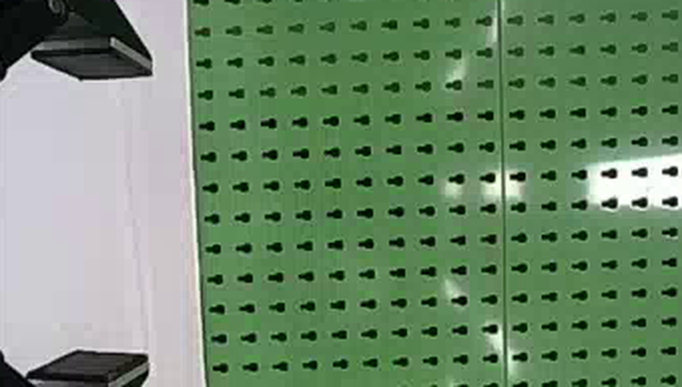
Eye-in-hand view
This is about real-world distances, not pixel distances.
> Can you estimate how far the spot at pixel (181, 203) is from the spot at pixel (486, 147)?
Approximately 0.514 m.
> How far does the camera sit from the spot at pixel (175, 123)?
0.720 m.
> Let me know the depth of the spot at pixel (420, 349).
It's roughly 0.723 m from the lens.
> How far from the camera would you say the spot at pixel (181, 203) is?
0.719 m, roughly.
